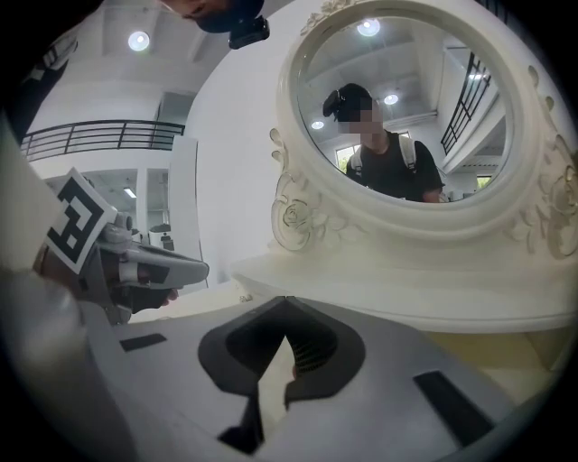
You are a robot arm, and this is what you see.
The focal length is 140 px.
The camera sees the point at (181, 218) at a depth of one hundred one centimetres.
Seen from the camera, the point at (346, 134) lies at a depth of twenty-one centimetres.
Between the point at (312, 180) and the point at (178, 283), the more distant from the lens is the point at (312, 180).
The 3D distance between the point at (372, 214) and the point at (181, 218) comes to one hundred thirty-five centimetres.
